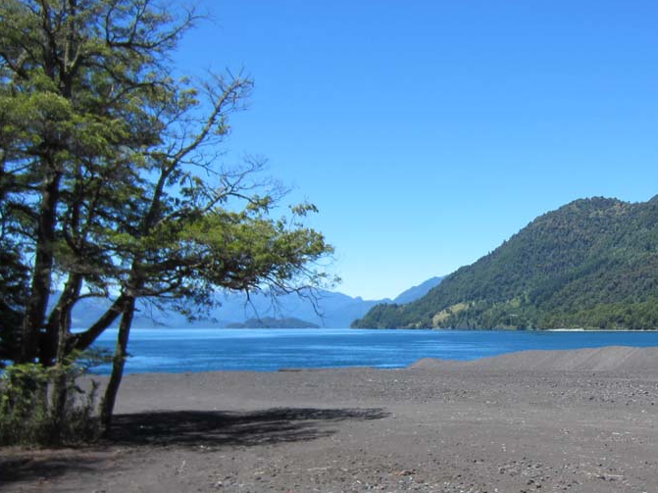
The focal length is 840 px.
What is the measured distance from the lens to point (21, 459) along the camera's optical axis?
1098 centimetres

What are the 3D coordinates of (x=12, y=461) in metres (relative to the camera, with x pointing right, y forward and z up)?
(-3.96, 10.77, -2.69)

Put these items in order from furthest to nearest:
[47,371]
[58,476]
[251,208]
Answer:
[251,208] → [47,371] → [58,476]

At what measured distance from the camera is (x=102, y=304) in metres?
14.1

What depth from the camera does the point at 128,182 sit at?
13.4 meters

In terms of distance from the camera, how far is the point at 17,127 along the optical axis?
38.1 ft

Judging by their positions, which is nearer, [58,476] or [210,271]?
[58,476]

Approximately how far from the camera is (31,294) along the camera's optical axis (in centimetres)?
1378

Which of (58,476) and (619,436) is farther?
(619,436)

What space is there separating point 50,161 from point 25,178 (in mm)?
849

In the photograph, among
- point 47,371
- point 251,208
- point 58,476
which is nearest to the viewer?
point 58,476

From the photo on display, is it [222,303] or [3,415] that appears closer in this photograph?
[3,415]

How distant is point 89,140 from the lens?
39.0ft

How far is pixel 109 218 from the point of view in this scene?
14.2 m

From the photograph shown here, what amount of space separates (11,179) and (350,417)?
24.5 feet

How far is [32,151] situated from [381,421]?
7407mm

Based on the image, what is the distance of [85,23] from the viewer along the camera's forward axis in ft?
44.8

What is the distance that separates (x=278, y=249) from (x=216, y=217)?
121 cm

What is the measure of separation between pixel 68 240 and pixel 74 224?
77 cm

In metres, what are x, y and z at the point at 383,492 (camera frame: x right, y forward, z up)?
(0.54, 8.22, -2.40)

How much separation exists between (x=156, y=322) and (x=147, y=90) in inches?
156

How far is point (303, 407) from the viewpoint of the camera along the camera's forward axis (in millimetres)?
19192

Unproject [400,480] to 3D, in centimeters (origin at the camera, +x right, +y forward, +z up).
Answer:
(75, 881, -246)
